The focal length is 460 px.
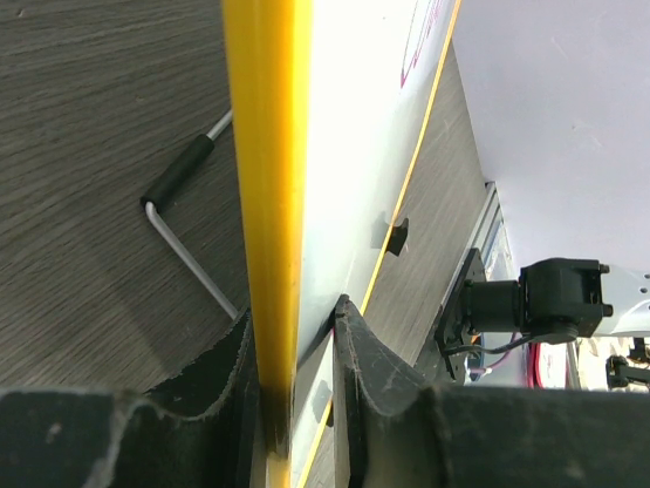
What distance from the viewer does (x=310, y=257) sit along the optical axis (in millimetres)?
93

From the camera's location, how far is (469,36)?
2.242 ft

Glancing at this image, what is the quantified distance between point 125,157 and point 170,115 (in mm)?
36

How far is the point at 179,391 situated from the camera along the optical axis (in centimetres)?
7.4

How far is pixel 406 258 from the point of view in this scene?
0.449 metres

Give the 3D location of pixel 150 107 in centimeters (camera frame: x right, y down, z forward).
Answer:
(-8.2, -6.4, 21.4)

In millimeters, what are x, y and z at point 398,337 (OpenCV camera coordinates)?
(66, 84, 416)

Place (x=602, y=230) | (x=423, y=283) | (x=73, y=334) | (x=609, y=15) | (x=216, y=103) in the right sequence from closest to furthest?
(x=73, y=334)
(x=216, y=103)
(x=423, y=283)
(x=609, y=15)
(x=602, y=230)

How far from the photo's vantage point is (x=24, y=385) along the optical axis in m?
0.155

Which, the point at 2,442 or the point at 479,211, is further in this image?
the point at 479,211

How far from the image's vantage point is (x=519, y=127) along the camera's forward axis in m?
0.728

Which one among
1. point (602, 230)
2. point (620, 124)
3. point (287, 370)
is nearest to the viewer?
point (287, 370)

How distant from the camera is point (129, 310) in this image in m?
0.193

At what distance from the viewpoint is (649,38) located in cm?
61.4

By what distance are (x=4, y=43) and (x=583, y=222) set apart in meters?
0.818

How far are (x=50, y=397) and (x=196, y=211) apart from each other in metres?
0.205

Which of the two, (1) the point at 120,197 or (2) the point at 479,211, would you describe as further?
(2) the point at 479,211

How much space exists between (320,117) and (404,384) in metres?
0.047

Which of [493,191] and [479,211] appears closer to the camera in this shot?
[479,211]

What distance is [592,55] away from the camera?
0.644m

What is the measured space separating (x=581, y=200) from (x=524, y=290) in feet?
1.078

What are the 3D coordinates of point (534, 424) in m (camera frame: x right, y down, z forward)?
(0.015, 0.013, 0.033)

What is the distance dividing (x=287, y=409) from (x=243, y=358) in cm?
2.2
